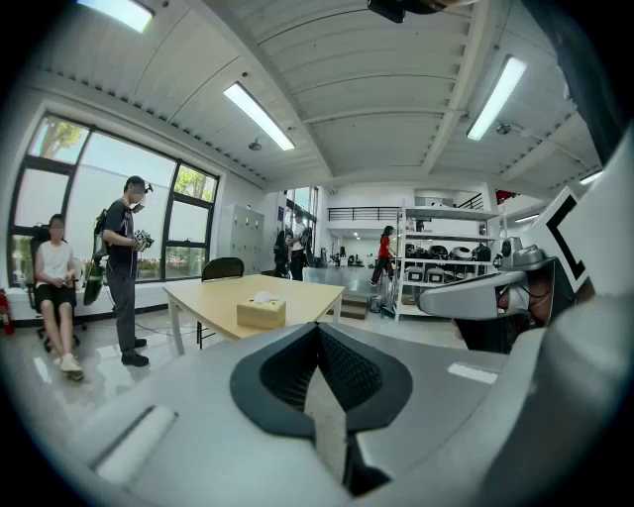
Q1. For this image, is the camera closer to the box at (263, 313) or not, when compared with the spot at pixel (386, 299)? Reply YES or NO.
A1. YES

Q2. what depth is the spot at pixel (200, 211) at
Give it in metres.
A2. 2.403 metres.

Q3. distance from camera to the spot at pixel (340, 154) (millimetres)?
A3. Estimated at 2443 millimetres.

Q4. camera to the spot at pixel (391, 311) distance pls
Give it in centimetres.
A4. Somewhere near 231.2 centimetres.

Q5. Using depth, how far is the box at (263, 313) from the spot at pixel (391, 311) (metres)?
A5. ~2.467 metres

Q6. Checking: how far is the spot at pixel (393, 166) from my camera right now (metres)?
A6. The spot at pixel (393, 166) sits about 2.575 metres away.

